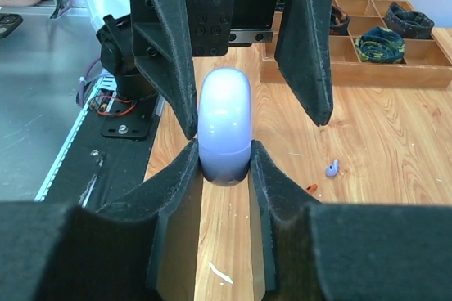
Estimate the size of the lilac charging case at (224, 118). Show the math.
True size ≈ 4.5 cm
Edge pixels: (224, 68), (224, 185)
Size in pixels = 185 − 68 = 117 px
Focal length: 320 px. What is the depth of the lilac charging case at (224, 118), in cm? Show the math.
Depth = focal length × true size / size in pixels = 320 × 4.5 / 117 = 12.3 cm
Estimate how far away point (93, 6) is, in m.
0.417
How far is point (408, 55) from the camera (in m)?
0.636
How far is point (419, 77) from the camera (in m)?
0.569
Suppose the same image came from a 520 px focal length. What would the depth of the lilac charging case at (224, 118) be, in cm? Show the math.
Depth = focal length × true size / size in pixels = 520 × 4.5 / 117 = 20.0 cm
